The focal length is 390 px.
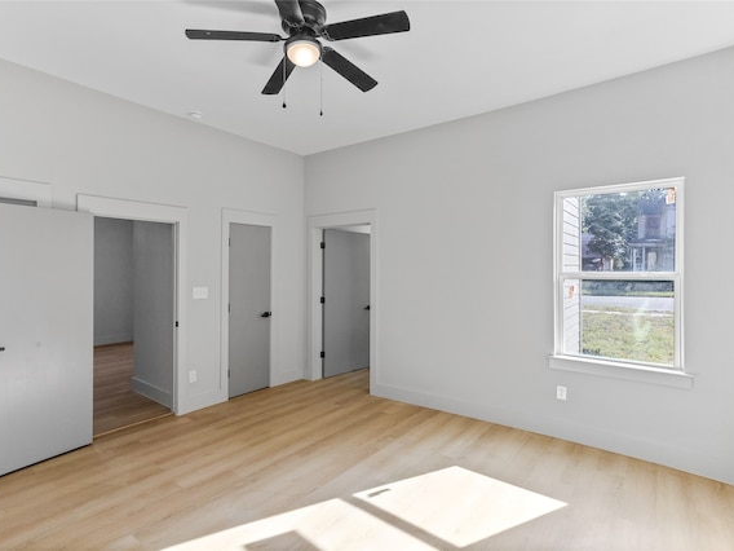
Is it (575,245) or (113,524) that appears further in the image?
(575,245)

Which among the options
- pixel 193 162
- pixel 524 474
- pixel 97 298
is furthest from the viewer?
pixel 97 298

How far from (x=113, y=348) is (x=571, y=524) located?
816 centimetres

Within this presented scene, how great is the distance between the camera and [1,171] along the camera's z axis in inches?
117

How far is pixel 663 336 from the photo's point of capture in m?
3.20

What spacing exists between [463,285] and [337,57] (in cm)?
258

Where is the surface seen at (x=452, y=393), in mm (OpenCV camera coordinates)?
(931, 1287, 4254)

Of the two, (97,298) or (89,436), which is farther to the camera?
(97,298)

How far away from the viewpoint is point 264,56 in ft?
9.71

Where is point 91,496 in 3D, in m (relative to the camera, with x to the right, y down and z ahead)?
(-1.89, 1.50, 2.60)

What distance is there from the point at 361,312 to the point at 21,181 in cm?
434

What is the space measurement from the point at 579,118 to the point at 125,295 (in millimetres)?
8904

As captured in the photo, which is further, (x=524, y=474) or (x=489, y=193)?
(x=489, y=193)

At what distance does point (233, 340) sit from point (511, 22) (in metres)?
4.15

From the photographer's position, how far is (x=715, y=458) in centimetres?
293

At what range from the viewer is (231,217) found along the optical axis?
15.3 ft

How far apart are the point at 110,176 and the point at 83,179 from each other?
0.75ft

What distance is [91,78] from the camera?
327 centimetres

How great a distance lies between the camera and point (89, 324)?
336 centimetres

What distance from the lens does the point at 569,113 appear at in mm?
3551

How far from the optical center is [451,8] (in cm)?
244

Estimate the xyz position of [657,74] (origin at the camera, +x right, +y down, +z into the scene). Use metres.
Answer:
(2.31, -1.60, 3.15)

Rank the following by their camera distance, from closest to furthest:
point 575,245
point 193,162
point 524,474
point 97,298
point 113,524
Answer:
point 113,524
point 524,474
point 575,245
point 193,162
point 97,298
